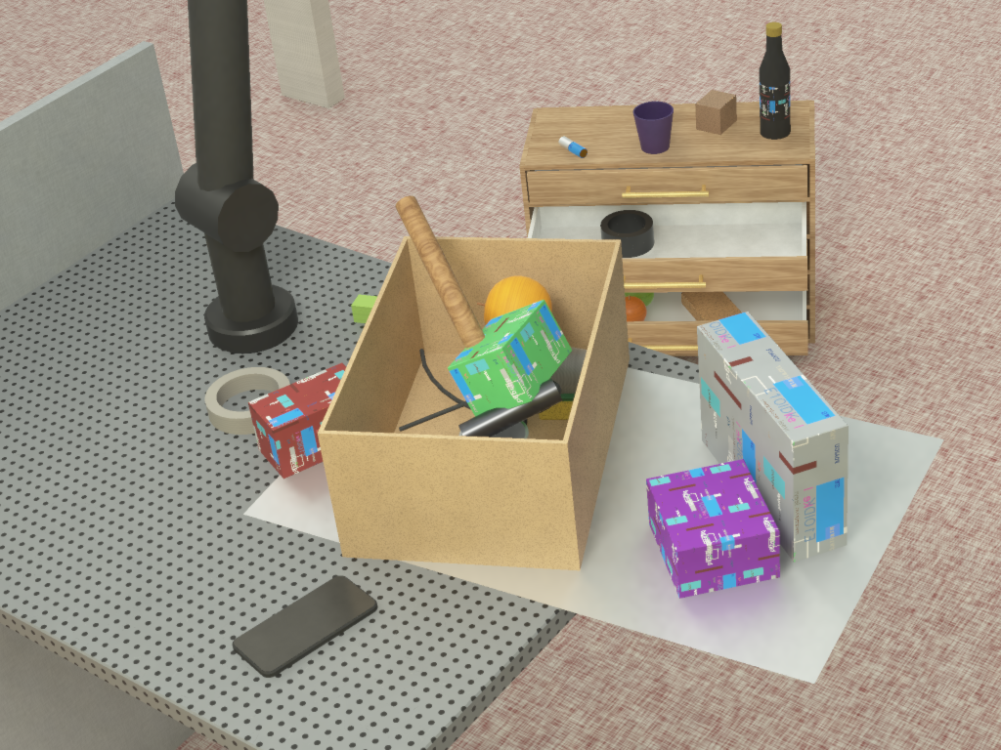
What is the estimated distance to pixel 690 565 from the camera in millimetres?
1829

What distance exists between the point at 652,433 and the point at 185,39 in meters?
3.544

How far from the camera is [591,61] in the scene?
16.100ft

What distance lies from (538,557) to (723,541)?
8.01 inches

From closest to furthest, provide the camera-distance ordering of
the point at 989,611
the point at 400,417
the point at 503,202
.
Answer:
1. the point at 400,417
2. the point at 989,611
3. the point at 503,202

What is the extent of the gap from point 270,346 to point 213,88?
0.347 m

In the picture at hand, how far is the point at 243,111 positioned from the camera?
7.049ft

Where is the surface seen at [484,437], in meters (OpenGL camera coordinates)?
(-0.016, -0.063, -1.824)

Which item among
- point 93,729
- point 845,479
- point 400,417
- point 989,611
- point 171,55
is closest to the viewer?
point 845,479

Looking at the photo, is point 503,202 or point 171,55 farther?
point 171,55

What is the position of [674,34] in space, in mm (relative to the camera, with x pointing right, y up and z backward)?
(479, 936, -4986)

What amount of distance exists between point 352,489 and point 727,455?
1.359 feet

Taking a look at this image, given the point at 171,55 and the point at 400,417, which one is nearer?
the point at 400,417

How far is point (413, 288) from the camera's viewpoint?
218.4 cm

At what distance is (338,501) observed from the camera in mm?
1910

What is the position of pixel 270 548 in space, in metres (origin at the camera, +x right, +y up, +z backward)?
(-0.251, -0.189, -1.982)

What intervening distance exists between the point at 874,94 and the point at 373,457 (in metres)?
3.043

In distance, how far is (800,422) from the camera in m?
1.810

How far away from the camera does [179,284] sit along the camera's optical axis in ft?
8.013

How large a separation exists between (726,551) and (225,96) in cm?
80.3

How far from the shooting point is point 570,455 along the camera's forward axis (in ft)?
5.978

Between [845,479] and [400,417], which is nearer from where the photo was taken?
[845,479]

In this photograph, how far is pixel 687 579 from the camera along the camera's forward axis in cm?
183.9
